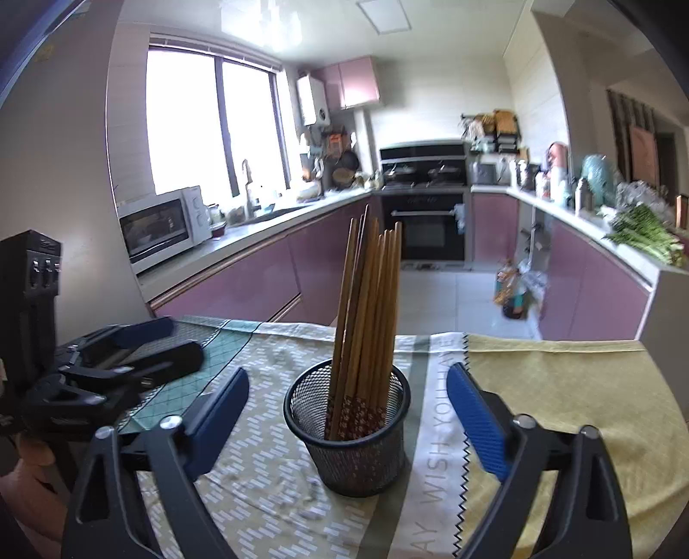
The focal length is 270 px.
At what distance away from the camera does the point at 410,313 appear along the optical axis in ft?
5.879

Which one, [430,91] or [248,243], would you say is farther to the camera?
[430,91]

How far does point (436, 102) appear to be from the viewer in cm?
202.4

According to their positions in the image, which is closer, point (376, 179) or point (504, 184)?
point (504, 184)

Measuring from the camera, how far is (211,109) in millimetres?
1297

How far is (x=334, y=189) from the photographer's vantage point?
253.1cm

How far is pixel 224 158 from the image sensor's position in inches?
59.55

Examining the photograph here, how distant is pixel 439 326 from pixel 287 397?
1570 mm

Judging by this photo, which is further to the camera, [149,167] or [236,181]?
[236,181]

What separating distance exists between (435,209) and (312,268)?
1328 millimetres

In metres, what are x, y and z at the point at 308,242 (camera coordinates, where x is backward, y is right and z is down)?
(-1.360, -0.201, -0.289)

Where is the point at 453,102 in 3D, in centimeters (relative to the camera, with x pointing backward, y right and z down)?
(-196.0, 107.6, -197.6)

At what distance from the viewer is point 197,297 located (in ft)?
2.379

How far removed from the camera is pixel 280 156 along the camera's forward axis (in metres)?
2.110

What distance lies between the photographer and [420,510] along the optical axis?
156 mm

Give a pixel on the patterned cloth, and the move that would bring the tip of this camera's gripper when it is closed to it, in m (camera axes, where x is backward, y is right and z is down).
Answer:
[267, 495], offset (-0.055, -0.073, 0.144)

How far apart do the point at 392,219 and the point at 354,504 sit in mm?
2335

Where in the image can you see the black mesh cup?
[357,469]

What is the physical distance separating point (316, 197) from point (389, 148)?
3.293 ft
